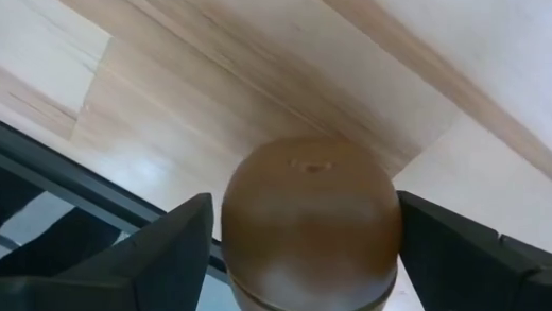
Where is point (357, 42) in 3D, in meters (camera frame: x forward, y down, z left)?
(0.095, -0.031, -0.023)

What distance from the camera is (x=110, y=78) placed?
107mm

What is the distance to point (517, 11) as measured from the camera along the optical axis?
8.8cm

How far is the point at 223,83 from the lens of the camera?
4.14 inches

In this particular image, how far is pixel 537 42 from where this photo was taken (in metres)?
0.092

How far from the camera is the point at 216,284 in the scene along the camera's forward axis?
0.154 meters

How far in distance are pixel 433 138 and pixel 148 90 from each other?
0.302 feet

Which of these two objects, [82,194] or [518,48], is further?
[82,194]

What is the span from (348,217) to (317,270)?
0.014 metres

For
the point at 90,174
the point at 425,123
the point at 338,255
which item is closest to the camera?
the point at 338,255

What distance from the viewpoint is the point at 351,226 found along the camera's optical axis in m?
0.082

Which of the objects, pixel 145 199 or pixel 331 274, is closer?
pixel 331 274

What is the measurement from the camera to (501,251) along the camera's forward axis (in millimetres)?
67

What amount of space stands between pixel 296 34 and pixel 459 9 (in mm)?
43

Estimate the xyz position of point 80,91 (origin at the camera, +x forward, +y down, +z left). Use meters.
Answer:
(0.111, -0.021, 0.064)

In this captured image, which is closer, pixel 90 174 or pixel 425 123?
pixel 425 123

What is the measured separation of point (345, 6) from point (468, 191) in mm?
76

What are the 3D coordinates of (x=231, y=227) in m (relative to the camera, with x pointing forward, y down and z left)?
(0.089, 0.018, 0.011)

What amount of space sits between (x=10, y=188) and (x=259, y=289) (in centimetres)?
11.4

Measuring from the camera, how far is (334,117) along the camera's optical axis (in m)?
0.108

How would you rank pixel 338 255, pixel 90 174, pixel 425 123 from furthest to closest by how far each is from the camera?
pixel 90 174
pixel 425 123
pixel 338 255

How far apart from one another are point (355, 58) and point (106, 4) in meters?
0.072

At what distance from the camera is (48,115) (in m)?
0.117
